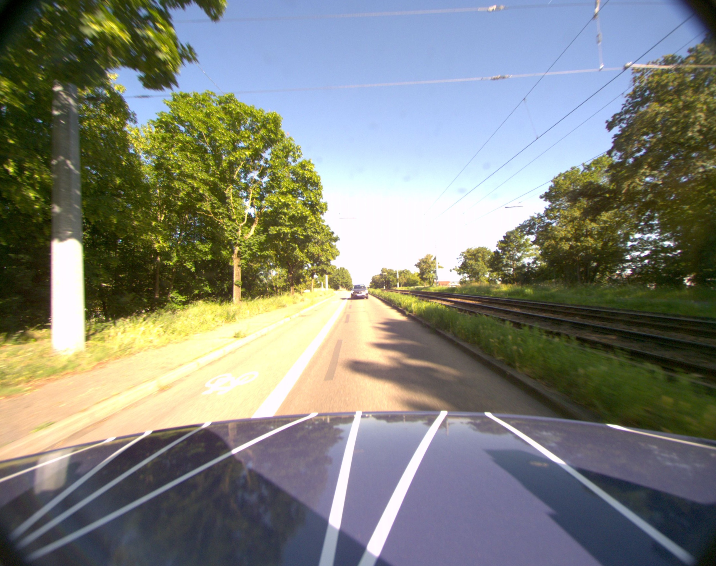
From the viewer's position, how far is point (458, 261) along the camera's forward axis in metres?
61.2

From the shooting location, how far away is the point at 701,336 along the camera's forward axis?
5612mm

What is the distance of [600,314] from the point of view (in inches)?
376

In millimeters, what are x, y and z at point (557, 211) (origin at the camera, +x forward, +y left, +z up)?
(24436, -19294, 7170)

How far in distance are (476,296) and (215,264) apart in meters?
21.5

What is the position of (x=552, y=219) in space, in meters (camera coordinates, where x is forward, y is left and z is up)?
(25.15, -19.35, 6.64)

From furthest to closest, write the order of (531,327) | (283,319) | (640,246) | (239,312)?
(640,246)
(283,319)
(239,312)
(531,327)

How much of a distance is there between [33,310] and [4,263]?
236cm

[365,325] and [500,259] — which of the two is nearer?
[365,325]

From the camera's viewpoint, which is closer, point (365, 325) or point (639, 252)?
point (365, 325)

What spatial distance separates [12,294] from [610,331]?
1794 centimetres

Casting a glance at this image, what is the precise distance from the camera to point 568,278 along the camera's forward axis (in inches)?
1153

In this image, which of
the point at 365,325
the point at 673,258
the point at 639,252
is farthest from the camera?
the point at 639,252

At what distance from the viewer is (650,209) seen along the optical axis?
15756 mm

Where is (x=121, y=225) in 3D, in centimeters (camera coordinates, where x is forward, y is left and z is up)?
(1012, 956, 241)

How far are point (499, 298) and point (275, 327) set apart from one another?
49.7ft

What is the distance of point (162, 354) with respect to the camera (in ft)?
20.6

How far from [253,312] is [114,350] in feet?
25.5

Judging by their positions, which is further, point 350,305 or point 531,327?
point 350,305

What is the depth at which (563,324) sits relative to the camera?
7.52m

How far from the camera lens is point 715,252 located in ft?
41.0

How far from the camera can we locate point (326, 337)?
26.5 feet

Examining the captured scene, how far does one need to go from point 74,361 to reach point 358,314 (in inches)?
406
